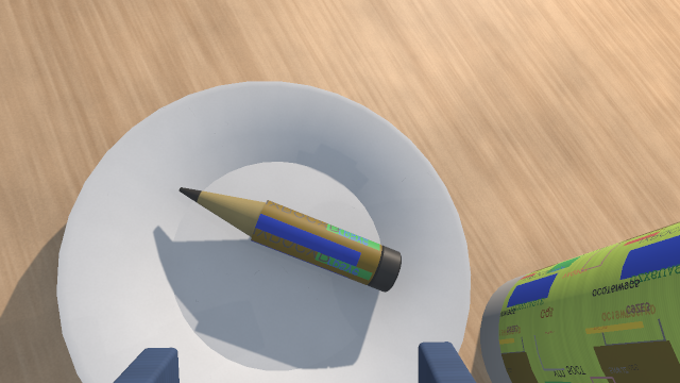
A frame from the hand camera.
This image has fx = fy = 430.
Would the gripper still be short of the marker located at (306, 238) after advancing 1 inch in the direction it points? Write 1 for yes and 0 for no.

1

if the hand moves 6 inches straight ahead, does it still fall short of the plate located at (243, 288)
Write 1 for yes and 0 for no.

0

Should the hand be moved left or right to match up with the plate located at (243, 288)?

left

Can you tell me the distance from the gripper's fingers to the point at (584, 144)? No need to be exact.

9 inches

How should I move — left/right, up/down — so the gripper aims at the point at (109, 161)? No need to be exact.

3 inches to the left, then 2 inches up

fingertips—the point at (633, 11) distance? No need to be exact.

14 inches

Which direction along the image's vertical axis must the gripper shift to point at the marker located at (306, 238)?

up

